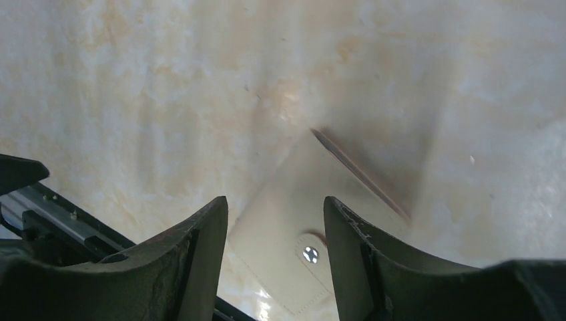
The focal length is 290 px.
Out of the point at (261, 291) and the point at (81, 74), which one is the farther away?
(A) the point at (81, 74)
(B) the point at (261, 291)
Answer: (A) the point at (81, 74)
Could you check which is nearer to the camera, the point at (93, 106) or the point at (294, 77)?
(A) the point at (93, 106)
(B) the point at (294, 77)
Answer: (B) the point at (294, 77)
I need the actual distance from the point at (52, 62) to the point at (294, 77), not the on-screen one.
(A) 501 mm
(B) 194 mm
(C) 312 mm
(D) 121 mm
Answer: (C) 312 mm
